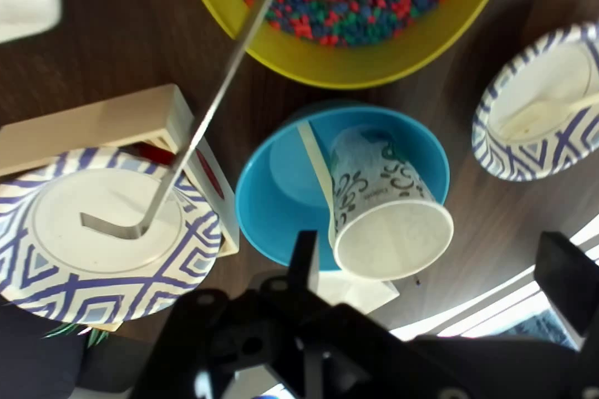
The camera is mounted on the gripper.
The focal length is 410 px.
Question: Which way, left or right, should you tell someone standing in front of the camera and facing it to turn so the paper cup at (392, 222) is straight ahead?
Answer: Left.

Question: If you read the photo like a line of English text, does the paper cup at (392, 222) come before or after the middle?
Answer: After.

